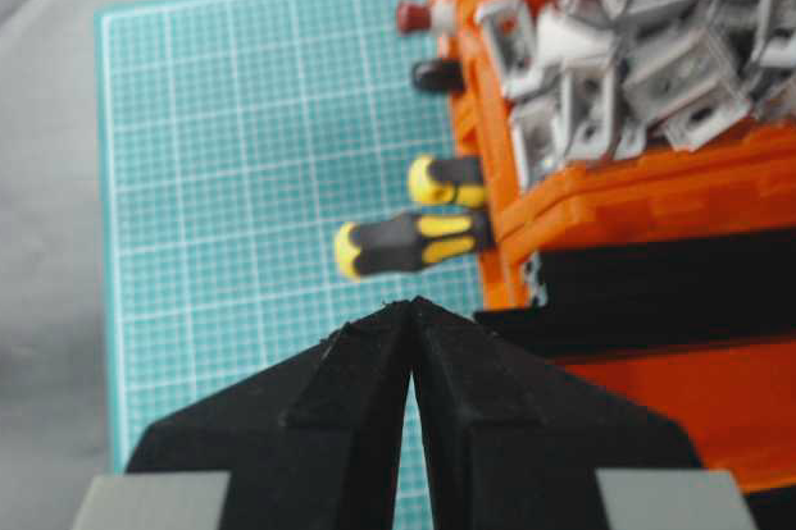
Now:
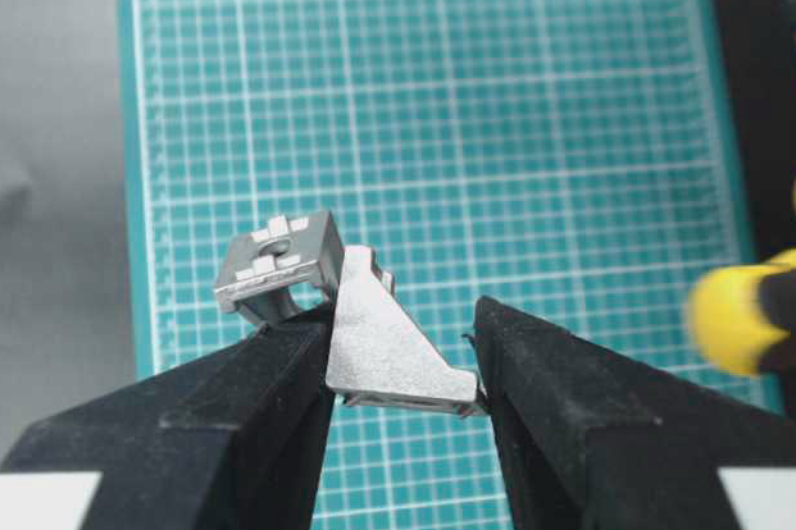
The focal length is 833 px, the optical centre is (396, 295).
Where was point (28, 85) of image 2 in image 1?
[45, 186]
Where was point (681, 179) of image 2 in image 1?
hidden
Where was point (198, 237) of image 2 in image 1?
[147, 270]
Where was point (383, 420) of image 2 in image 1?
hidden
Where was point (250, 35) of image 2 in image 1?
[181, 141]
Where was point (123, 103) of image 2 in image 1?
[102, 191]
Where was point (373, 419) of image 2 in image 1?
hidden
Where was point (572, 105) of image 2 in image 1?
[393, 165]
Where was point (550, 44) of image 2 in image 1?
[379, 126]
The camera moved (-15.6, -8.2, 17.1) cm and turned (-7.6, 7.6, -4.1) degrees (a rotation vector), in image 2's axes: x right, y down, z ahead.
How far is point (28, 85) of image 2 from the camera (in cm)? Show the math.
Same point in image 1: (45, 186)
Lens distortion: small
Without the rotation = (45, 186) rotated by (7.6, -7.6, 4.1) degrees = (-93, 27)
Shift in x = -93 - 28 = -121 px
Pixels from centre = -93 - 396 = -489 px
Depth = (focal length · move right - pixels from centre · move ahead) / shift = (833 · (-15.6) - (-489) · 17.1) / (-121) = (-12994.8 - (-8361.9)) / (-121) = -4632.9 / (-121) = 38.3 cm
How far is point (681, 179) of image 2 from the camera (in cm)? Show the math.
Same point in image 1: hidden, so can't triangulate
Depth ≈ 40.8 cm
